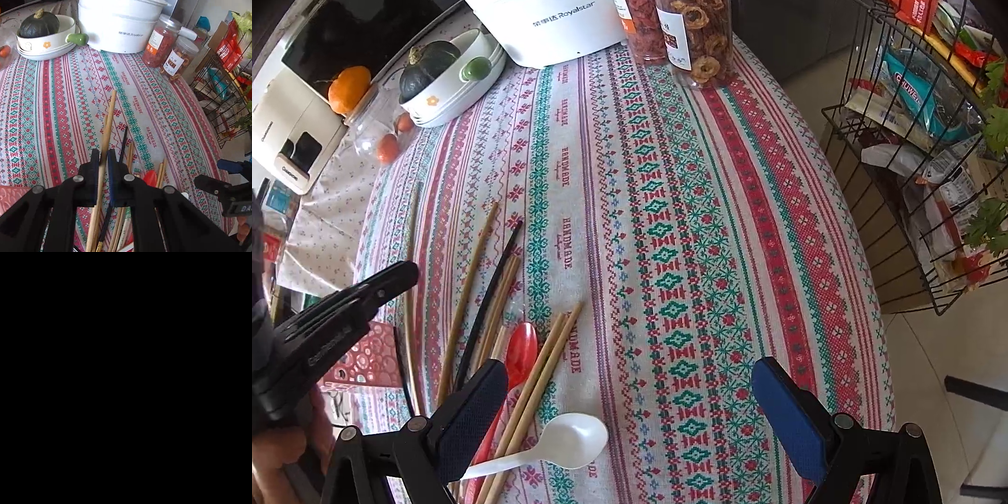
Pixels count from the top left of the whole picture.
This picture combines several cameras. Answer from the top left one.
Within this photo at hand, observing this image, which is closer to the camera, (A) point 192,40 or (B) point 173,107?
(B) point 173,107

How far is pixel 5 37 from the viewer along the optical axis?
0.154m

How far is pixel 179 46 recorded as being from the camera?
23.6 centimetres

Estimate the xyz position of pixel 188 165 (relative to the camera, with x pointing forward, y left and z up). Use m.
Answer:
(0.233, -0.127, -0.078)

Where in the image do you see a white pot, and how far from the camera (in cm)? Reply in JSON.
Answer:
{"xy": [119, 22], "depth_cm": 21.5}

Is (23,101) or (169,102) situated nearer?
(23,101)

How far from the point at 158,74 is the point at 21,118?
332 mm

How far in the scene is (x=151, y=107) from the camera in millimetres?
267

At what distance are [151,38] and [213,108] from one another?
1.114 feet

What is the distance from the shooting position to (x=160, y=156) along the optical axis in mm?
226

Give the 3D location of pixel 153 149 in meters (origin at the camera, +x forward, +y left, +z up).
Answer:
(0.228, -0.050, -0.042)

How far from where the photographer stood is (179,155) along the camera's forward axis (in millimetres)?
238

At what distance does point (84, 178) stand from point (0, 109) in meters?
0.237

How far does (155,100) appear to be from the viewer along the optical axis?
0.916 ft

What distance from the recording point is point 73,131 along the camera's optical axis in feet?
0.650

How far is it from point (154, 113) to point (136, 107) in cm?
3.9

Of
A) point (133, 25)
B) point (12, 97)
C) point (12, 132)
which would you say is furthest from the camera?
point (133, 25)

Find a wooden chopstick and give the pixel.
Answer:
[107,126]

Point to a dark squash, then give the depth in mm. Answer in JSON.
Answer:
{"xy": [45, 34], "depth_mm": 187}

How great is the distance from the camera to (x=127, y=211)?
0.167 m
